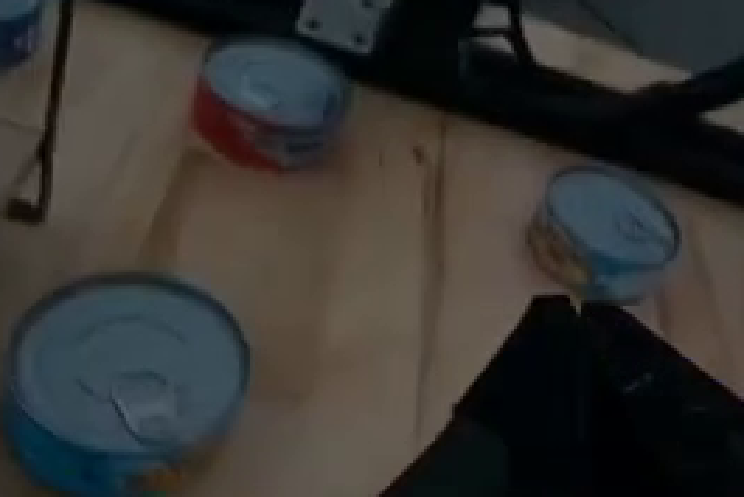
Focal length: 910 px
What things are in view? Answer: There are several tins on a wooden surface, a black gripper, a black frame with a metal plate, and a thin dark cable or rod.
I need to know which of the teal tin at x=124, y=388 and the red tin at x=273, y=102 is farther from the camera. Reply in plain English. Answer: The red tin lies farther out.
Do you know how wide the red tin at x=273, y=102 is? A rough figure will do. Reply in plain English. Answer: It measures about 8 cm.
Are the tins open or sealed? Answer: Sealed
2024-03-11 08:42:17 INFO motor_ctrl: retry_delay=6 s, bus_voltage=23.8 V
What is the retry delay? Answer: The retry delay is 6 s.
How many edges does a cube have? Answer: 12 edges
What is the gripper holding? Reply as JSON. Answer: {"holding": null}
